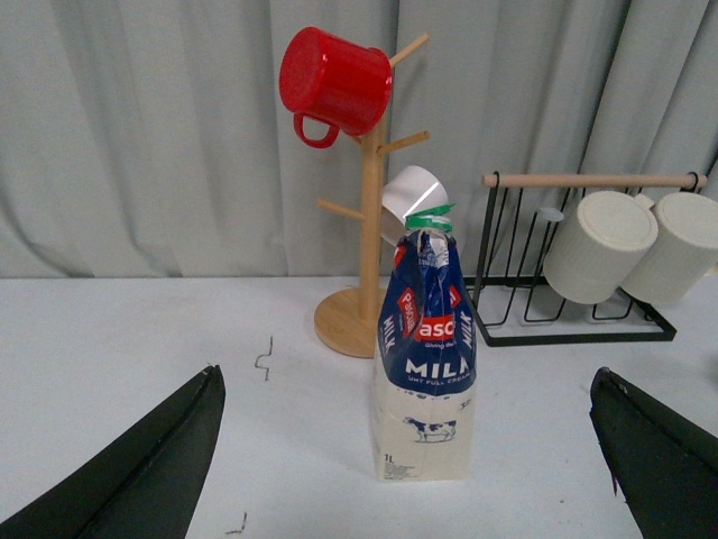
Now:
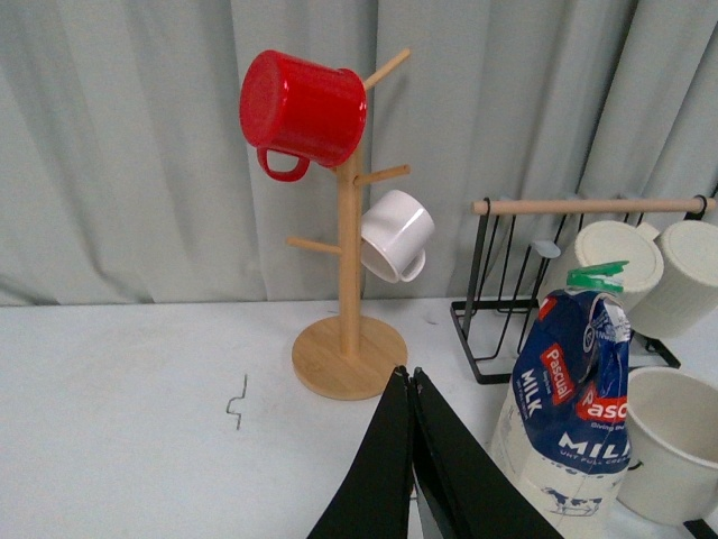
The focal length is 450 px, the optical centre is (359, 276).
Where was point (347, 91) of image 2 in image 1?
[375, 66]
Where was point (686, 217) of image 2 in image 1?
[679, 190]
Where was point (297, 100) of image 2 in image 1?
[333, 71]
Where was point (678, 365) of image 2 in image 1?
[674, 332]
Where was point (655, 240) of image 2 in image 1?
[651, 209]
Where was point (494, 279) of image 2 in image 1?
[501, 257]
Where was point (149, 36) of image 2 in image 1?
[196, 22]
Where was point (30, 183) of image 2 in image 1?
[79, 157]
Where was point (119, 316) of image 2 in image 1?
[151, 287]
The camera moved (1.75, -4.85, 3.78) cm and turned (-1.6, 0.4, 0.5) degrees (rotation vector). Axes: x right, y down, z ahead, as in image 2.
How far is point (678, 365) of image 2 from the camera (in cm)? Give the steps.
Match in image 1: (674, 332)
Lens distortion: small
Without the rotation = (674, 332) rotated by (1.6, -0.4, -0.5) degrees = (669, 316)
Shift in y = 316 - 365 = -49 px
Pixels from centre = 316 - 276 = 40 px
Depth = (focal length * move down - pixels from centre * move ahead) / shift = (450 * (-4.85) - 40 * 3.78) / (-49) = (-2182.5 - 151.2) / (-49) = -2333.7 / (-49) = 47.6 cm
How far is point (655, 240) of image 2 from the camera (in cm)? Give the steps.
Match in image 1: (651, 209)
Lens distortion: small
Without the rotation = (651, 209) rotated by (1.6, -0.4, -0.5) degrees = (647, 194)
Shift in y = 194 - 240 = -46 px
Pixels from centre = 194 - 276 = -82 px
Depth = (focal length * move down - pixels from centre * move ahead) / shift = (450 * (-4.85) - (-82) * 3.78) / (-46) = (-2182.5 - (-309.96)) / (-46) = -1872.54 / (-46) = 40.7 cm
